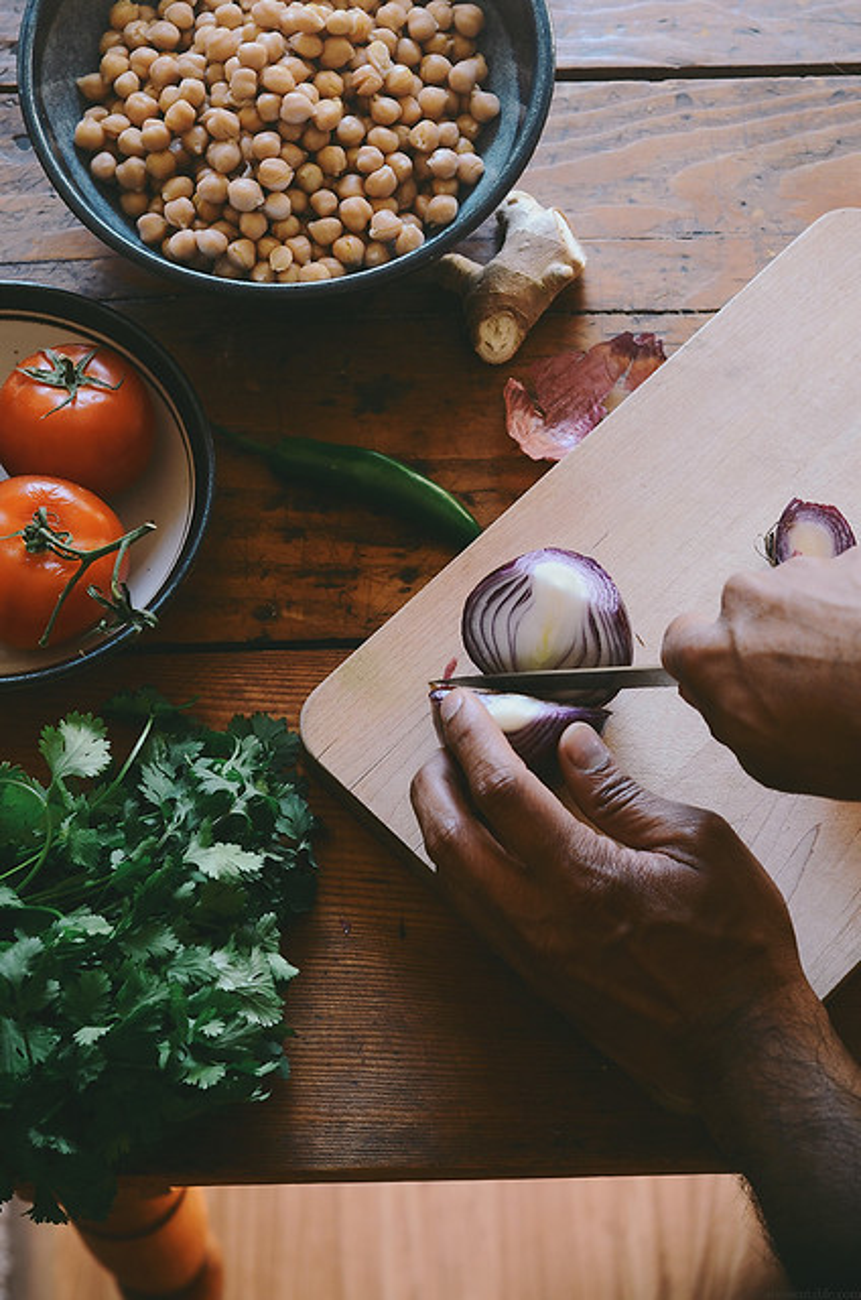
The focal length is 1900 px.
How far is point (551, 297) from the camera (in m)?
0.834
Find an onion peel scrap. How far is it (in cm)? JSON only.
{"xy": [575, 393], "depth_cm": 83.8}
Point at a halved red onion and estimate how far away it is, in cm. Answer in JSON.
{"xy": [533, 724], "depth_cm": 73.2}
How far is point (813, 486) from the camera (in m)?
0.797
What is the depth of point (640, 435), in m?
0.800
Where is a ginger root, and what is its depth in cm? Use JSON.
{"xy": [514, 275], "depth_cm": 82.0}
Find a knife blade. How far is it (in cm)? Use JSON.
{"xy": [563, 681], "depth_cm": 73.5}
